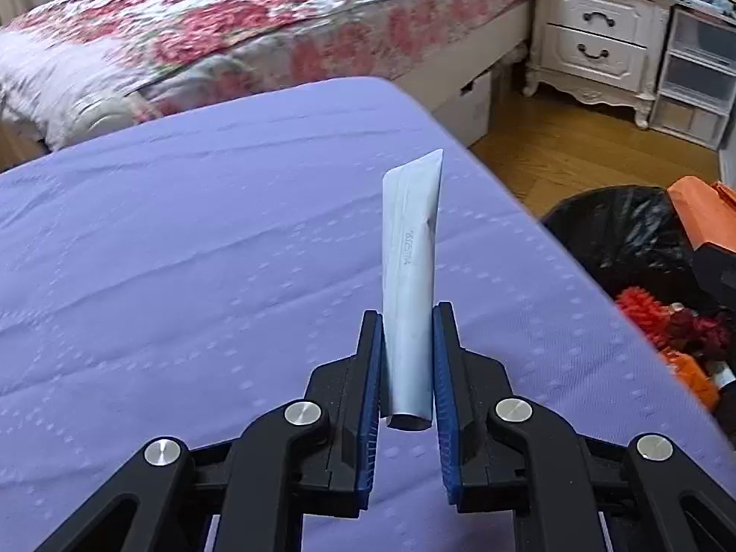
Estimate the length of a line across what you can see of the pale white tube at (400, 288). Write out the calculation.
Real span: about 1.4 cm
Edges: (383, 288), (432, 290)
Span in the image = sqrt((432 - 383)^2 + (290 - 288)^2) = 49 px
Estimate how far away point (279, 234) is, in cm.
25.3
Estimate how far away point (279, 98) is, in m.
0.394
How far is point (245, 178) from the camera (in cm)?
29.6
